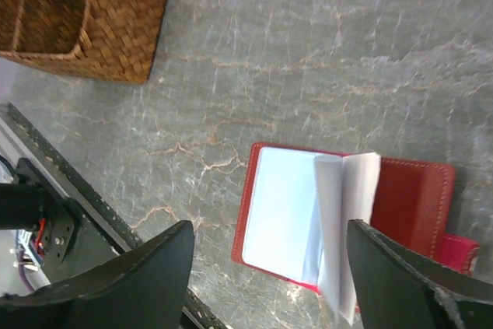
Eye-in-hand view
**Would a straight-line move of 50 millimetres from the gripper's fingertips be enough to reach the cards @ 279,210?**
nope

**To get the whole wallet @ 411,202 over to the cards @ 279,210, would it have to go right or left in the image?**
left

